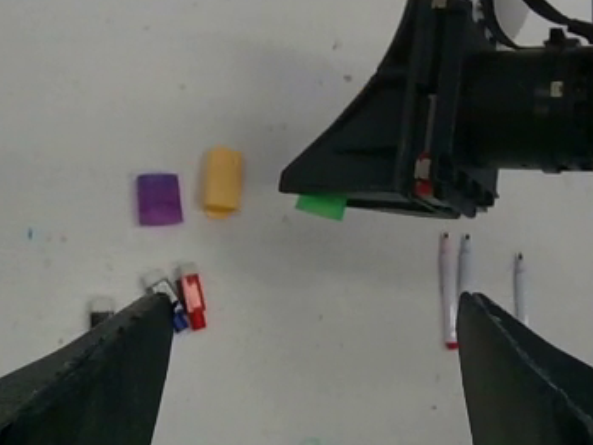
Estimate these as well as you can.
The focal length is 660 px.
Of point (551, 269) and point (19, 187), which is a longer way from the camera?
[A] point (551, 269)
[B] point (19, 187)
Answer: A
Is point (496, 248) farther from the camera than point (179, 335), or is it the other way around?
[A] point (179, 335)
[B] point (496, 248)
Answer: B
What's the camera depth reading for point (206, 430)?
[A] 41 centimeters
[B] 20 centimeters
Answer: A
